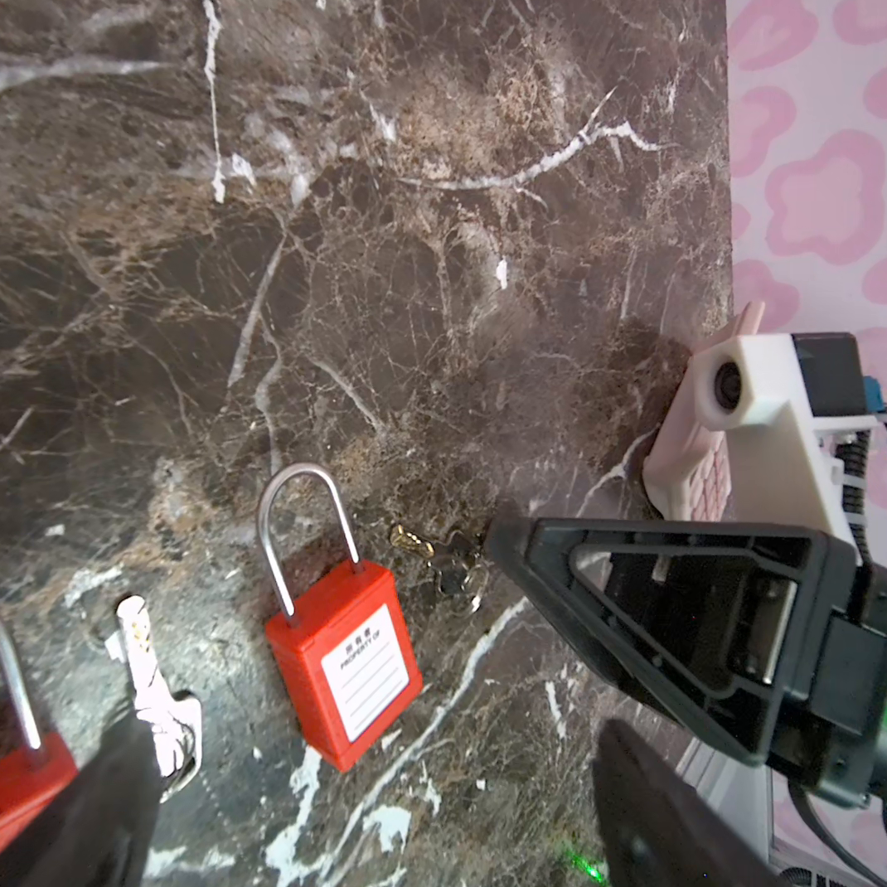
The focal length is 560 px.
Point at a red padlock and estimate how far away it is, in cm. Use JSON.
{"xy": [339, 642], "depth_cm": 16.5}
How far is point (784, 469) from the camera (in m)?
0.204
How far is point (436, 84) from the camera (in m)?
0.204
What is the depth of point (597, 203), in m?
0.285
